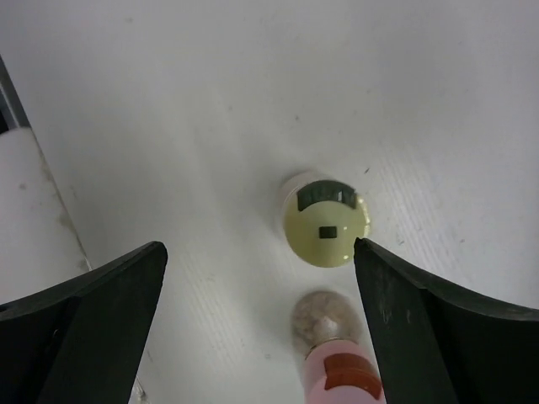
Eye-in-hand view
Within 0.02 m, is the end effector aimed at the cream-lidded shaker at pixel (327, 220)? No
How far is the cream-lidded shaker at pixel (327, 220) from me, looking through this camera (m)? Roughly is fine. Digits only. 0.18
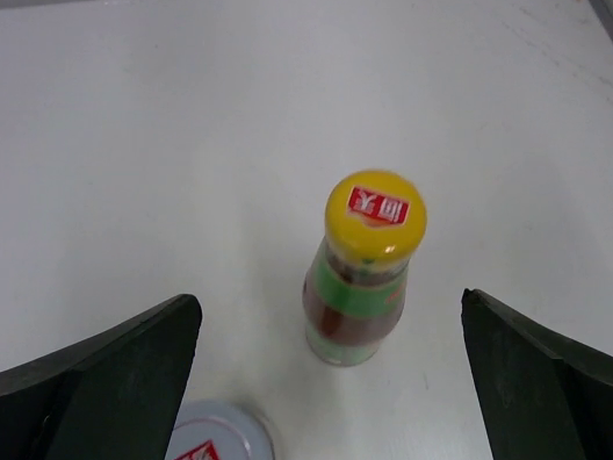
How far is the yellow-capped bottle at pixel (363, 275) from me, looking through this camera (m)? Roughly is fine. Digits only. 0.16
